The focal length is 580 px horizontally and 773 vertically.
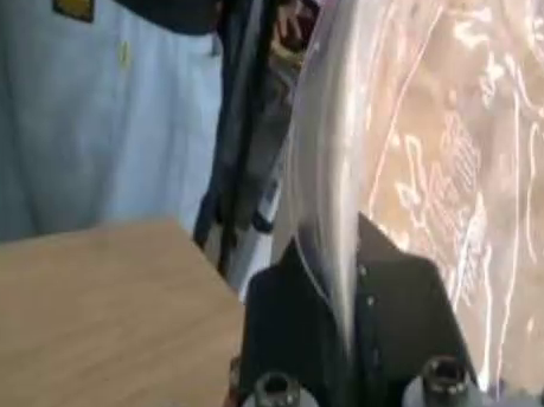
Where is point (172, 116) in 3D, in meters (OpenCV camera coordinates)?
(-0.132, -0.087, 0.774)

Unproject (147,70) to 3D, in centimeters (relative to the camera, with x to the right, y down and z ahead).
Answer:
(-15.6, -12.5, 73.0)

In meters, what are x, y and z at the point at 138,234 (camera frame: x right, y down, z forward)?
(-0.134, 0.024, 0.582)

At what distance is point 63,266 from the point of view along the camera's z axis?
1.659 feet

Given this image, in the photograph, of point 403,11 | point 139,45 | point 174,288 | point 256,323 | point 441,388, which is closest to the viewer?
point 441,388

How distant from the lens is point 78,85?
0.725m

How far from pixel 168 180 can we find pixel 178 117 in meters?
0.078

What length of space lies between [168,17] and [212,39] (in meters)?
0.100

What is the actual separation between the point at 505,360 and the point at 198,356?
1.155ft

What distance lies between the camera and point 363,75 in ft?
0.417

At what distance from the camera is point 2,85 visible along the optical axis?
0.808 m

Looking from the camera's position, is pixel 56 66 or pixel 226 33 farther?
pixel 226 33

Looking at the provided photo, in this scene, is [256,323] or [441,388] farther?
[256,323]

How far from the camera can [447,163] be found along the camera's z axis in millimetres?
183

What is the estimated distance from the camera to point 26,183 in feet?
2.635

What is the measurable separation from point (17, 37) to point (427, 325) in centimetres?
73.0

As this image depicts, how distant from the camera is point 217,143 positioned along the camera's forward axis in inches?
36.02

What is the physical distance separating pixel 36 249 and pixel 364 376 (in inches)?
17.90

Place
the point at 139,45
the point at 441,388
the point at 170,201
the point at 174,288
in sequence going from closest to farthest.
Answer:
the point at 441,388
the point at 174,288
the point at 139,45
the point at 170,201

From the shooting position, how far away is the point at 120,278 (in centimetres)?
52.7

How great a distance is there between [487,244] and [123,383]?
33.5 centimetres

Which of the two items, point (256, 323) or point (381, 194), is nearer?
point (256, 323)

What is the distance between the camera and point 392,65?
166 millimetres
